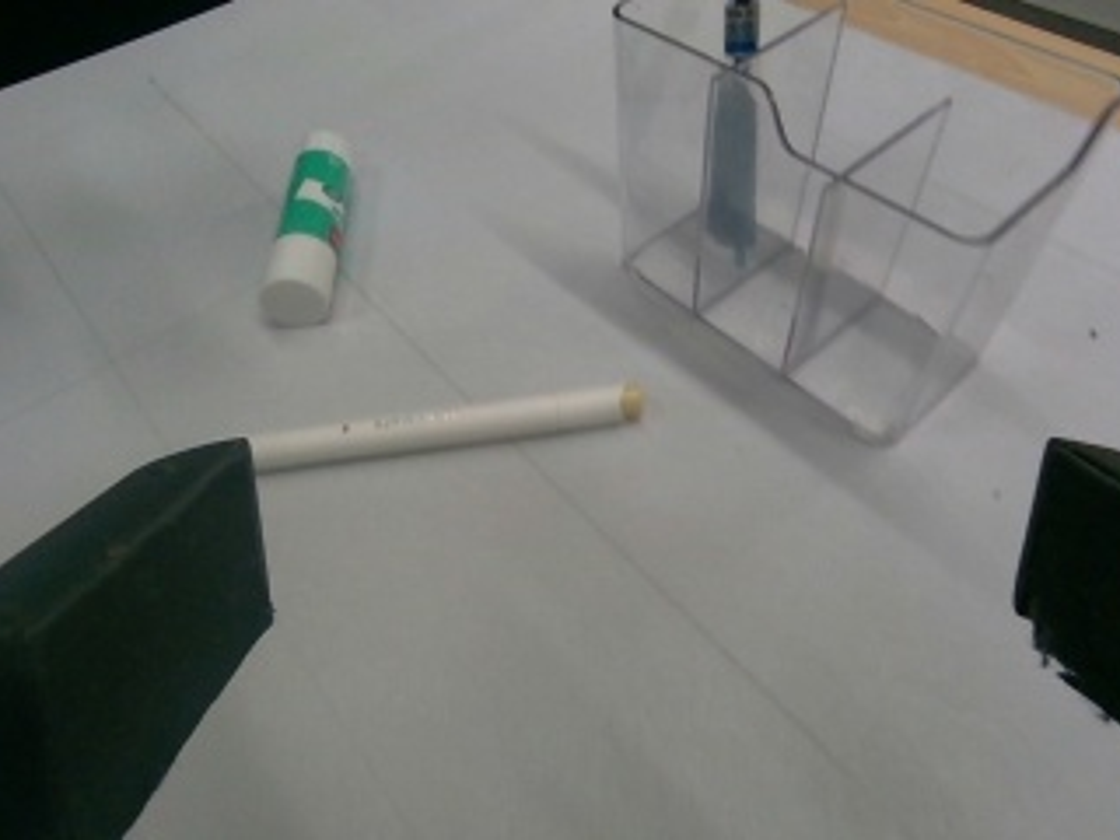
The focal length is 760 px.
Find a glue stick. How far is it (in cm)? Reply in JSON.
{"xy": [316, 201], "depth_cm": 30.5}
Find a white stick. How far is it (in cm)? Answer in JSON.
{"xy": [603, 407], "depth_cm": 25.6}
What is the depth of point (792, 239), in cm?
21.8
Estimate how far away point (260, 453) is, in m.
0.256
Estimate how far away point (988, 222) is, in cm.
23.0
